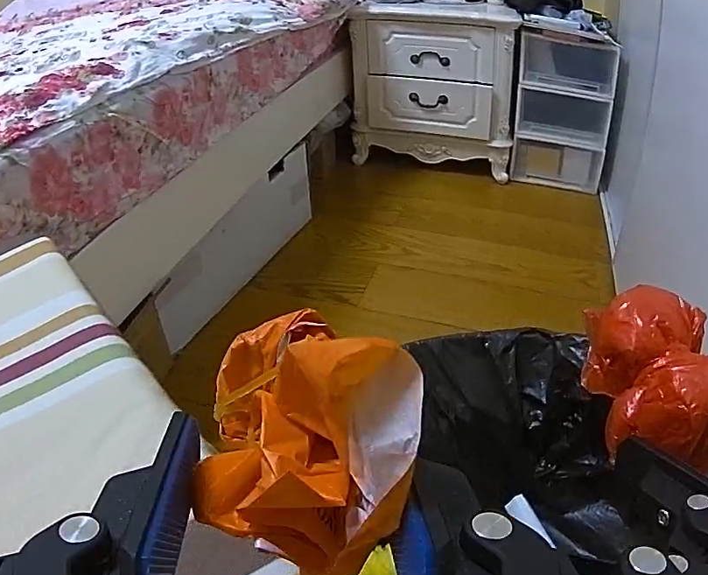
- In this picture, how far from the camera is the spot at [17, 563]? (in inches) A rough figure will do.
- roughly 2 inches
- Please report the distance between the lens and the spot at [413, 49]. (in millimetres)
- roughly 1540 millimetres
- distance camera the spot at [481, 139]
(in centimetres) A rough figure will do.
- roughly 165 centimetres
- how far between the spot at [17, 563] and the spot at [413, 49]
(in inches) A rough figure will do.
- roughly 66 inches
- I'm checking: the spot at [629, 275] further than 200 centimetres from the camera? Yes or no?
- no
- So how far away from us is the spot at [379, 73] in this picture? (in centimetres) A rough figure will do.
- roughly 162 centimetres
